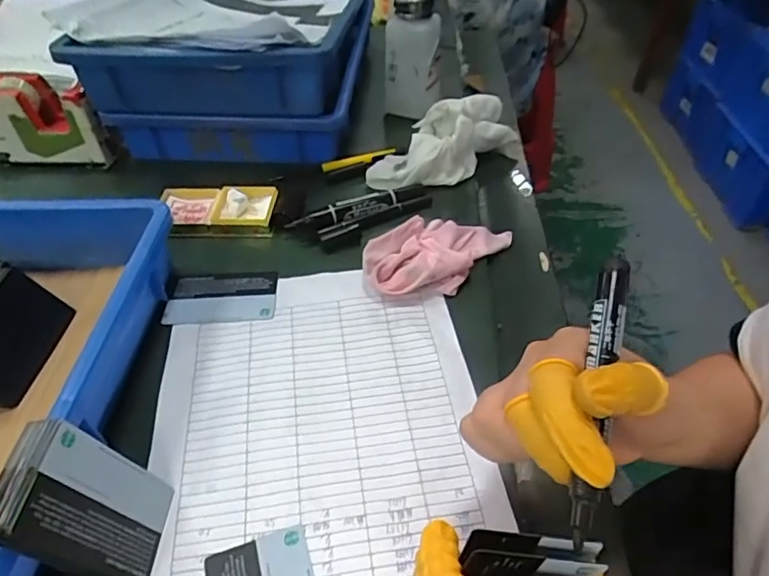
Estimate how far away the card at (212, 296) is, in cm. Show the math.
Opposite edges: (167, 302), (276, 296)
True size ≈ 8.7 cm
Size in pixels = sqrt((276 - 167)^2 + (302 - 296)^2) = 109 px
Focal length ≈ 530 px
Distance = focal length * true size / size in pixels = 530 * 8.7 / 109 = 42.3 cm
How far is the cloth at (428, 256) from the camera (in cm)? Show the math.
Opposite edges: (362, 251), (509, 246)
True size ≈ 12.3 cm
Size in pixels = sqrt((509 - 362)^2 + (251 - 246)^2) = 147 px
Distance = focal length * true size / size in pixels = 530 * 12.3 / 147 = 44.3 cm
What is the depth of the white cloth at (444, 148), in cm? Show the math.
Opposite edges: (366, 184), (516, 132)
True size ≈ 16.2 cm
Size in pixels = sqrt((516 - 366)^2 + (184 - 132)^2) = 159 px
Distance = focal length * true size / size in pixels = 530 * 16.2 / 159 = 54.0 cm
